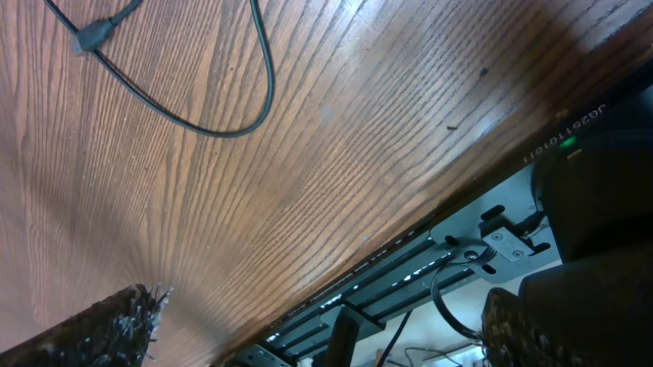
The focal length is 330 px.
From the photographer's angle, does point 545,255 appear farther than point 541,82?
No

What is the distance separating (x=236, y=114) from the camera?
10.18 inches

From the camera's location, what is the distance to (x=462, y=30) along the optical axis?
0.179 meters

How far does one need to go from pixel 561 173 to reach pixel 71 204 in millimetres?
509

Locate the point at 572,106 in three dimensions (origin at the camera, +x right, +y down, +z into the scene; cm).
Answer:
(13.2, -4.0, 17.4)

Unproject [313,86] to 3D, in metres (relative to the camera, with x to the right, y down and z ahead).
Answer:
(-0.007, -0.065, 0.225)

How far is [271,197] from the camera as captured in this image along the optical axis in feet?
0.981

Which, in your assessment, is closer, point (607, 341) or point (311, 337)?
point (607, 341)

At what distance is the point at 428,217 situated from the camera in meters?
0.226

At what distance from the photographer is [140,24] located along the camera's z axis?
0.239m

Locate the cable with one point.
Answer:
(211, 134)

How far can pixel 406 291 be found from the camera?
290 millimetres

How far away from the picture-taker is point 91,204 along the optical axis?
0.404 metres

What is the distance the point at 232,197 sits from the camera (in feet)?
1.035

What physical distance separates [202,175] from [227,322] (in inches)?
10.56

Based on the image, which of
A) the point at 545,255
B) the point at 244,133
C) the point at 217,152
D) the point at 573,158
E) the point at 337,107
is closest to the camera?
the point at 545,255

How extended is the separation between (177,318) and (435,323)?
405 mm

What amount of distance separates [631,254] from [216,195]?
0.299 metres
